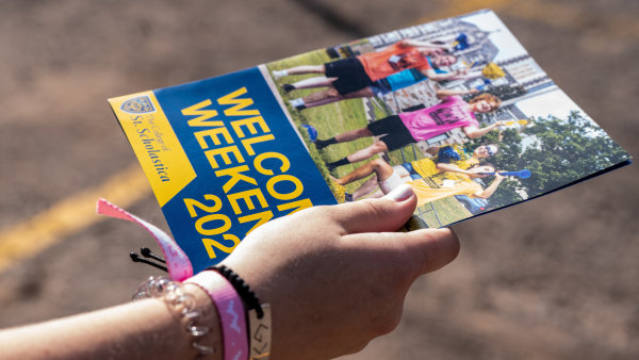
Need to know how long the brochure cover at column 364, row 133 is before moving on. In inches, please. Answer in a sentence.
In real life, the brochure cover at column 364, row 133 is about 9.2 inches long.
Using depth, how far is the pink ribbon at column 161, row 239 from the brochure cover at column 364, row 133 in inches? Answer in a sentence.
A string stretched from the pink ribbon at column 161, row 239 to the brochure cover at column 364, row 133 would measure 5.1 inches.
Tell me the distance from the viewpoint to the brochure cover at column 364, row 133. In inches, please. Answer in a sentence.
The estimated depth of the brochure cover at column 364, row 133 from the camera is 13.9 inches.
